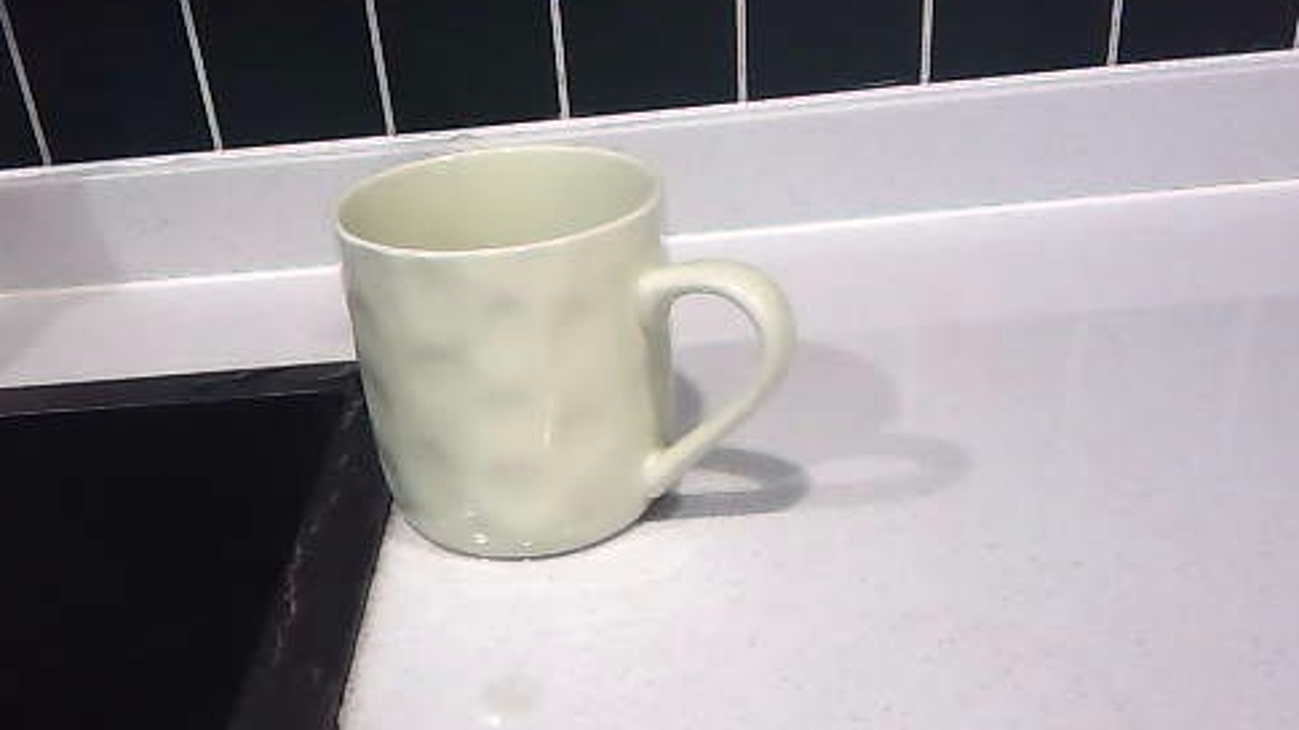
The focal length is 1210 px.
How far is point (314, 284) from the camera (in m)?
0.538
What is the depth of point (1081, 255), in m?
0.483
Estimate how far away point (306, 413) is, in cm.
42.1
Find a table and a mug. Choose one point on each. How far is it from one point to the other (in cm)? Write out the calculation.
Table: pixel (963, 675), depth ~ 27.5 cm
Mug: pixel (498, 354), depth ~ 29.7 cm
Gap in the image plane ~ 12.9 cm
Depth gap = 29.7 - 27.5 = 2.2 cm
Distance = sqrt(gap in the image plane**2 + depth gap**2) = sqrt(12.9**2 + 2.2**2) = 13.1 cm
